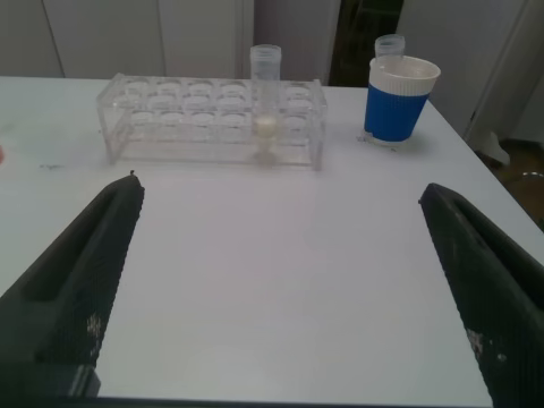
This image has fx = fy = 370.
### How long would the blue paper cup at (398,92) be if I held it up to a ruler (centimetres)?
~10.2 cm.

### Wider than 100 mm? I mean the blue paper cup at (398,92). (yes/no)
No.

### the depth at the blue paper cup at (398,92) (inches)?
~15.9 in.

